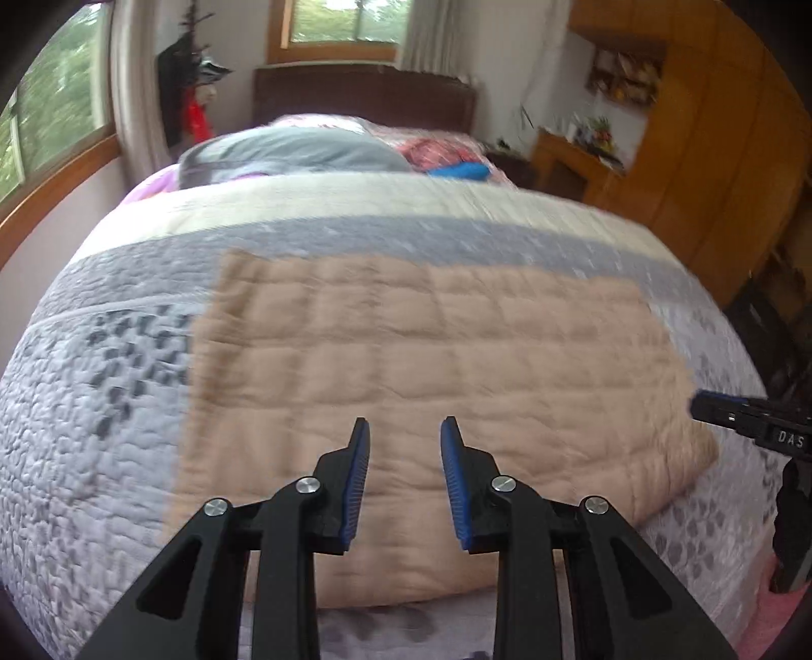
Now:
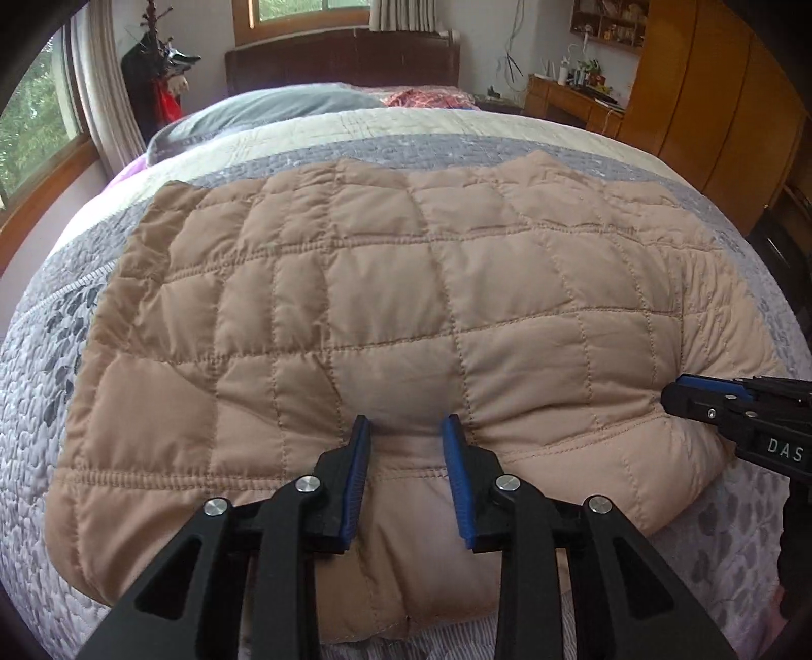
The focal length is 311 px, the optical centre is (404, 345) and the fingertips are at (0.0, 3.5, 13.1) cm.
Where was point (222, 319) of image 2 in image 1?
[305, 382]
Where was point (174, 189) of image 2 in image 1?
[241, 259]
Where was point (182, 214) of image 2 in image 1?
[253, 285]
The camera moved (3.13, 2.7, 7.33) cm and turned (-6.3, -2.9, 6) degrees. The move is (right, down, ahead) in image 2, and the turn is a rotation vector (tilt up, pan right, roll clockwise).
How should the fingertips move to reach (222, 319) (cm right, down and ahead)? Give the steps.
Same point in image 1: (305, 382)
Lens distortion: too large to triangulate
Estimated depth ≈ 11.8 cm
Right of the camera ≈ -7.9 cm
Down from the camera ≈ -1.1 cm
Offset = (right, down, depth) − fingertips = (-7.9, -1.1, 11.8) − (0.0, 3.5, 13.1) = (-7.9, -4.6, -1.3) cm
If I closed now, would that point be between the fingertips? no
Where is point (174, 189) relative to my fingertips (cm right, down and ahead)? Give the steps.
Same point in image 1: (241, 259)
Lens distortion: too large to triangulate
Estimated depth ≈ 15.7 cm
Right of the camera ≈ -16.6 cm
Down from the camera ≈ -11.2 cm
Offset = (right, down, depth) − fingertips = (-16.6, -11.2, 15.7) − (0.0, 3.5, 13.1) = (-16.6, -14.7, 2.6) cm
If I closed now, would that point be between the fingertips? no
